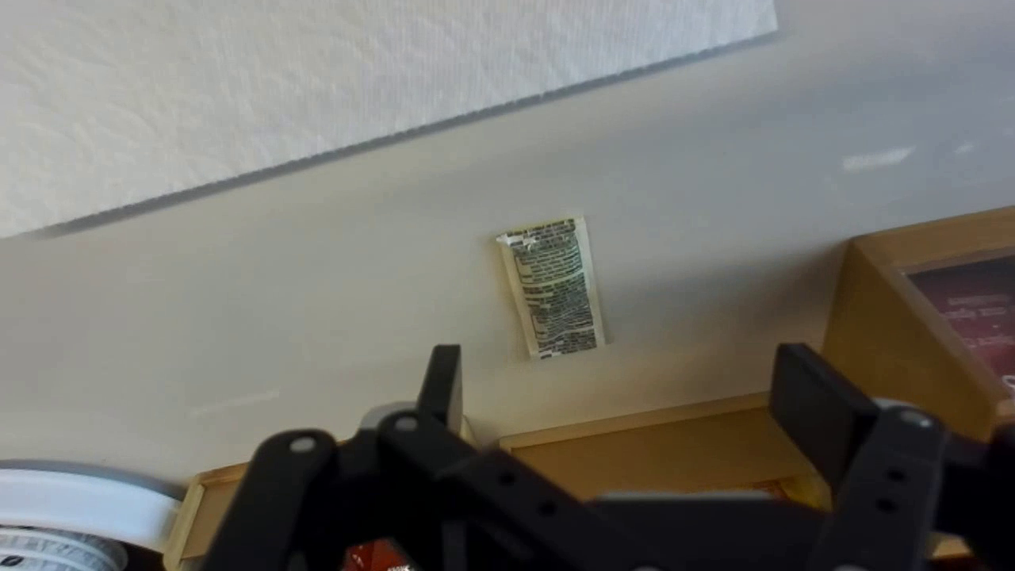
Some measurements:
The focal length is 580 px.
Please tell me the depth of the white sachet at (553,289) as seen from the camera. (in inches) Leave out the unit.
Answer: 10
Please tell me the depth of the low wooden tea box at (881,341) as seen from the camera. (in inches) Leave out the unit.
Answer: 10
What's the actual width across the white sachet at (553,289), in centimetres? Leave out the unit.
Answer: 4
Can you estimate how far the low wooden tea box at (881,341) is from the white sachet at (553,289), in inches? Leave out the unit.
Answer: 5
